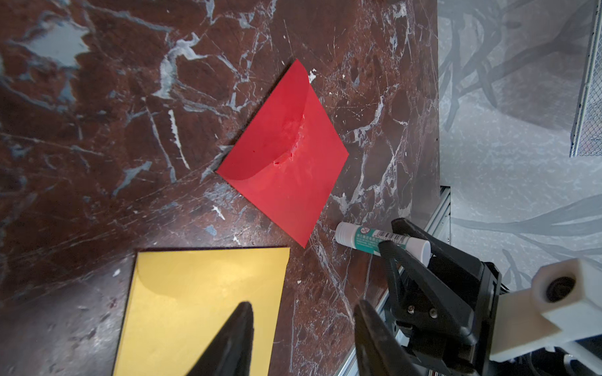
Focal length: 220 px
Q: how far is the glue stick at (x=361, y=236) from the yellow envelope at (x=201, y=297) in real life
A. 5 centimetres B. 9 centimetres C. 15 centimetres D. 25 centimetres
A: C
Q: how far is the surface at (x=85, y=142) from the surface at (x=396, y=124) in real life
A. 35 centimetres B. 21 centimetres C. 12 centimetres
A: A
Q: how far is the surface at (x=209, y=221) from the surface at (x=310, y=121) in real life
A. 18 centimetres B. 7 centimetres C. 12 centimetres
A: C
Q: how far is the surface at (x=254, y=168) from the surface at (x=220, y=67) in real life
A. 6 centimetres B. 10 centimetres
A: A
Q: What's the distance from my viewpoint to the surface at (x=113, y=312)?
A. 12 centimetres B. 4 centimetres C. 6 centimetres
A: A
